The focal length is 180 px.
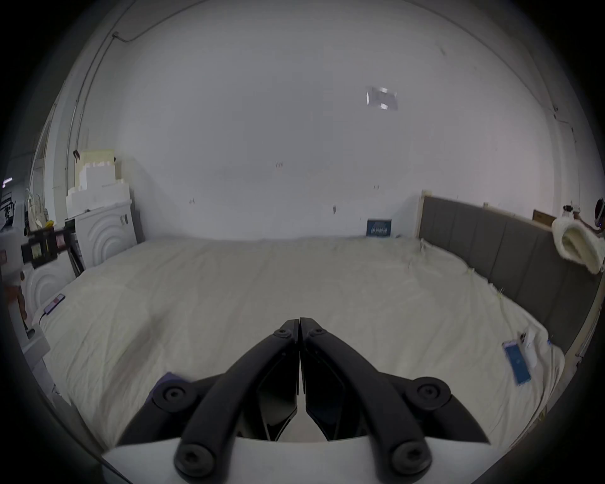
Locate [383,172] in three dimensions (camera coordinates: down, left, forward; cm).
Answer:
(-44.4, -51.1, 101.1)

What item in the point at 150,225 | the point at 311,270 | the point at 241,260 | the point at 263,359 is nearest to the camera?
the point at 263,359

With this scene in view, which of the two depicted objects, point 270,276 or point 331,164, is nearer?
point 270,276

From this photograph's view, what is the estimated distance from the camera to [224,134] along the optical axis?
3.103 ft

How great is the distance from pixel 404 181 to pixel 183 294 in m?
1.319

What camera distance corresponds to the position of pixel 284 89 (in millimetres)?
850

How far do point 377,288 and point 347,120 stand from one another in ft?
3.196

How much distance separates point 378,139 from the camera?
0.943 m

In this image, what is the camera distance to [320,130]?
3.091 ft

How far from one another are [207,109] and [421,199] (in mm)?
1554

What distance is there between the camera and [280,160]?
1.006m

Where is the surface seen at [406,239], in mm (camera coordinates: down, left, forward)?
(-22, -648, 995)

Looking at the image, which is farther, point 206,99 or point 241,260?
point 206,99

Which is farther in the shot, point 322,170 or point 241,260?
point 322,170

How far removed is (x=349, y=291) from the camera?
545 millimetres

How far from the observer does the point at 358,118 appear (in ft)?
2.974

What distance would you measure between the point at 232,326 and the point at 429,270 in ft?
2.395

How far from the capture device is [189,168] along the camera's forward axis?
1015 mm

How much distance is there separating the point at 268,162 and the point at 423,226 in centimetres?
103.9

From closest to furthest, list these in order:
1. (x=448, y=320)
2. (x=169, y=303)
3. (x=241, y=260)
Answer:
(x=448, y=320), (x=169, y=303), (x=241, y=260)

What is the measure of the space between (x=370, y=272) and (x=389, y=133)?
0.910 metres

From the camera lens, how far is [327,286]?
0.574 meters

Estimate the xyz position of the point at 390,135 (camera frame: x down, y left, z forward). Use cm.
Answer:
(-68.9, -56.0, 92.7)
